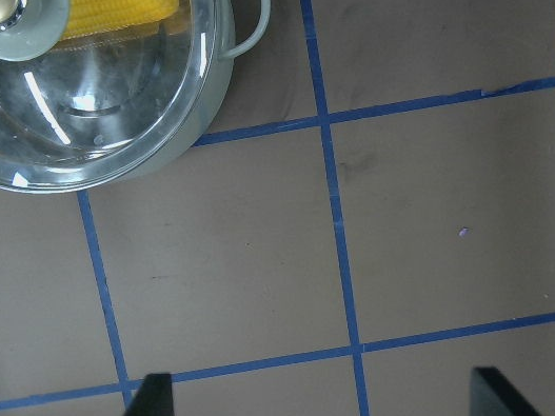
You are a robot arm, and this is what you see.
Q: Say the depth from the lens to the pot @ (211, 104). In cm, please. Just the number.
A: 40.8
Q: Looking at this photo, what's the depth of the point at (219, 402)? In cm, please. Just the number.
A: 51.8
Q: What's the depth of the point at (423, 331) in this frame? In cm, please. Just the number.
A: 50.3
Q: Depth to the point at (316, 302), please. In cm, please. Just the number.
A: 49.7
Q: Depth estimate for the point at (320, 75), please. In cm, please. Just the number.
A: 45.4
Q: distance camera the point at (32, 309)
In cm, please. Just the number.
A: 49.7
